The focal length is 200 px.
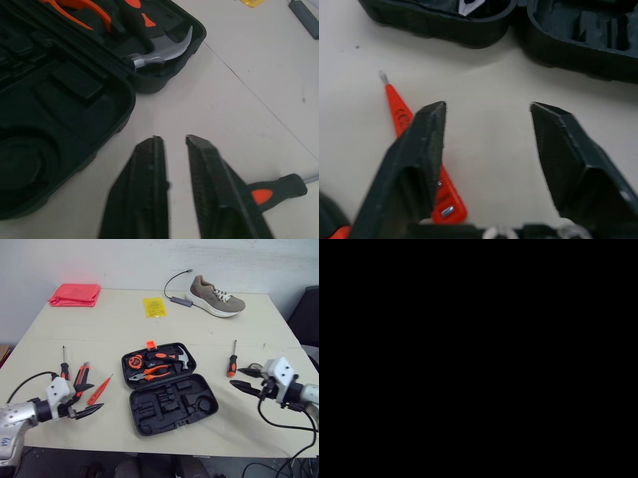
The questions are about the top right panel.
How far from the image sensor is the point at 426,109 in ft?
0.264

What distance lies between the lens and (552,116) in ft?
0.245

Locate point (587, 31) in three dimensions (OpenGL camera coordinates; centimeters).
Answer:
(9.4, 7.5, -16.5)

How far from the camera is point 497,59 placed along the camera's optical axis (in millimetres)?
169

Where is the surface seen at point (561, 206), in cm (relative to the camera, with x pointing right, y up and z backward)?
(3.0, -3.1, -6.9)

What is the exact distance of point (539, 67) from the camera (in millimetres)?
162

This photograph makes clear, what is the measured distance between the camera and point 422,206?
0.221 feet

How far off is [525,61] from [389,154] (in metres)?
0.139

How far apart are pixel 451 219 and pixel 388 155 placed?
6.9 cm

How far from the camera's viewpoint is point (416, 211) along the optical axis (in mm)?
64

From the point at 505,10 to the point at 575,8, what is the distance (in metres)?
0.080

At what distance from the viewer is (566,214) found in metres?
0.069

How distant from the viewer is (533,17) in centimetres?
15.5

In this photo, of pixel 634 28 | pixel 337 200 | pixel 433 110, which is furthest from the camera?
pixel 634 28

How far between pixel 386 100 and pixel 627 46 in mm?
200

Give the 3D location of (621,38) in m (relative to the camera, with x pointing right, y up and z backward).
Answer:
(0.124, 0.070, -0.166)

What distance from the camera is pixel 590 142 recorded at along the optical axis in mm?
62

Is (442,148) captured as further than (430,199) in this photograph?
Yes

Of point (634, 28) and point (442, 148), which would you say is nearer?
point (442, 148)

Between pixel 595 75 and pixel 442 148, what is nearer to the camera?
pixel 442 148

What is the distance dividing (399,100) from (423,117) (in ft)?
0.300

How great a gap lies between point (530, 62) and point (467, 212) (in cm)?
12.5

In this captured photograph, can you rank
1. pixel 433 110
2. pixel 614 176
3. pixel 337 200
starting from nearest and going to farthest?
1. pixel 614 176
2. pixel 433 110
3. pixel 337 200
